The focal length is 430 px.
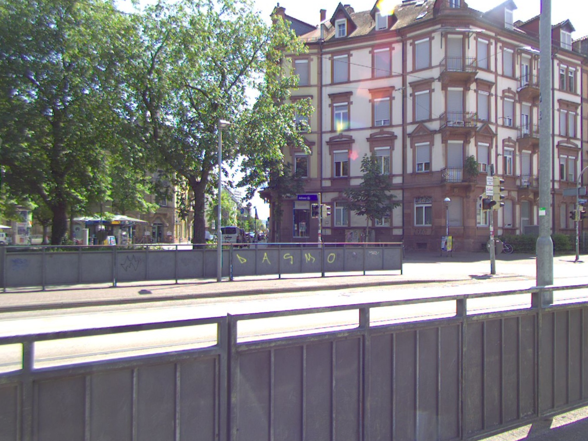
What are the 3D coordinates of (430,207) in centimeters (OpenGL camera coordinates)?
(962, 91, -2970)

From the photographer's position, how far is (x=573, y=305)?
26.4ft

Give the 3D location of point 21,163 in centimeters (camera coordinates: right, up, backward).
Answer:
(-1085, 217, -1830)

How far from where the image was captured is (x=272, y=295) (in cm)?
967

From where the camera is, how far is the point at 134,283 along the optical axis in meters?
10.6

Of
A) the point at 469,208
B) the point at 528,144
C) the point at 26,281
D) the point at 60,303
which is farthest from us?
the point at 528,144

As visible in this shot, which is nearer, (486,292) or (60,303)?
(60,303)

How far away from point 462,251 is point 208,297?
70.9 feet

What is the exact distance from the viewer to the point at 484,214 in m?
30.3

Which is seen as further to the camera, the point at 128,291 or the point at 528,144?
the point at 528,144

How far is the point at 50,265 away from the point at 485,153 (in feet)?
93.4

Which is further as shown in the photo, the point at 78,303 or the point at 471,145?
the point at 471,145

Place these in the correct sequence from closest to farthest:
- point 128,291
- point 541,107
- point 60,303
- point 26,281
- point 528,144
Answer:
1. point 541,107
2. point 60,303
3. point 128,291
4. point 26,281
5. point 528,144

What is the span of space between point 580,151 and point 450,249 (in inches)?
696

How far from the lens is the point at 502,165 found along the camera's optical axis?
3293cm

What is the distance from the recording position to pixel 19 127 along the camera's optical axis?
647 inches

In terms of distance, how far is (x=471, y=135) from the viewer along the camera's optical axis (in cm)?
2966

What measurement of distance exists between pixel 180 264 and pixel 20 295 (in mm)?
3504

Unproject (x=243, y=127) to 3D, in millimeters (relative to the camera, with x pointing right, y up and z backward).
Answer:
(-2247, 4110, -20073)

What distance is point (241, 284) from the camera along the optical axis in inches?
409

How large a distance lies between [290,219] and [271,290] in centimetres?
2459

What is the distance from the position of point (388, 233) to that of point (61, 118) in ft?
71.3

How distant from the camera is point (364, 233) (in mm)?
28733
